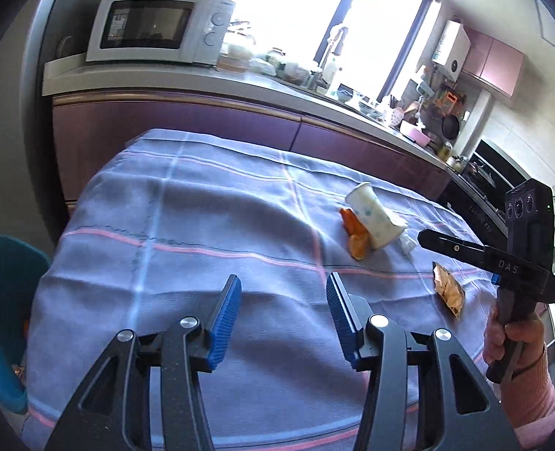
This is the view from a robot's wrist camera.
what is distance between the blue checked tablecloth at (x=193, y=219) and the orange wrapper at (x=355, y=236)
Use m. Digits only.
0.181

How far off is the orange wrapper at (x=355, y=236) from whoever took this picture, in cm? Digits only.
25.5

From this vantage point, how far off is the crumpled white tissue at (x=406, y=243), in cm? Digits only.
29.6

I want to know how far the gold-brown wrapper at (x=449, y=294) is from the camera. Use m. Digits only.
0.240

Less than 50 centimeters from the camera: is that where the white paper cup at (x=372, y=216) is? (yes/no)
yes

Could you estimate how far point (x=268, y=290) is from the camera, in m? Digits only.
0.165

